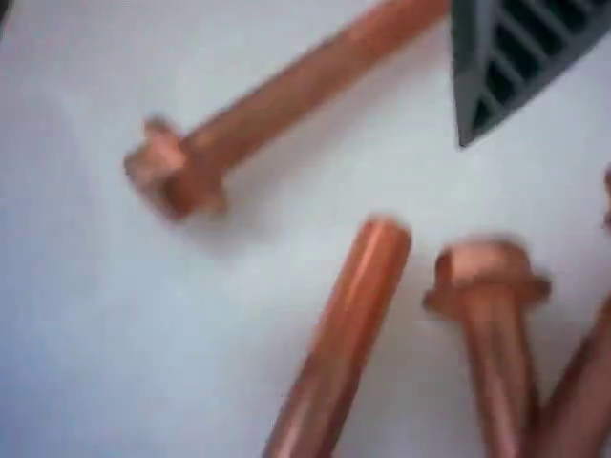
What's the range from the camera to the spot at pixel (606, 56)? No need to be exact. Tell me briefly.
Estimated at 6 inches.
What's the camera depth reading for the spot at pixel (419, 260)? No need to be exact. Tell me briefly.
Close to 7 inches.
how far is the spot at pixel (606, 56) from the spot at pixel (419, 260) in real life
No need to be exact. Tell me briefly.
roughly 4 inches
